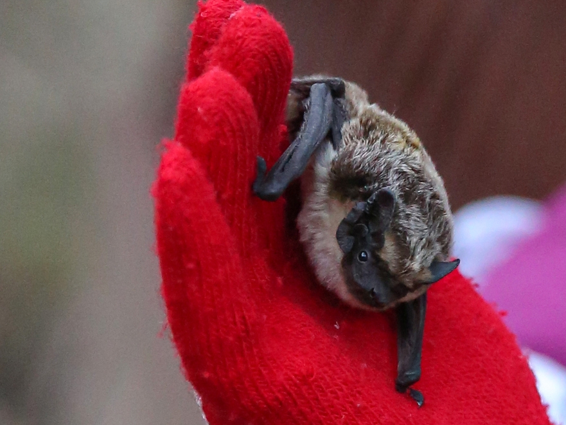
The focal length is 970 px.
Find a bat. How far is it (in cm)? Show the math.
Location: (365, 206)
Endpoints: (311, 79), (421, 403)
Size in the image = √((421 − 311)² + (403 − 79)²) = 342 px
Actual size ≈ 6.9 cm
Distance = focal length × actual size ÷ size in the image = 970 × 6.9 ÷ 342 = 19.6 cm
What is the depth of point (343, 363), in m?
0.179
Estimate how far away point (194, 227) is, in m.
0.159
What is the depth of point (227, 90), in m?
0.165
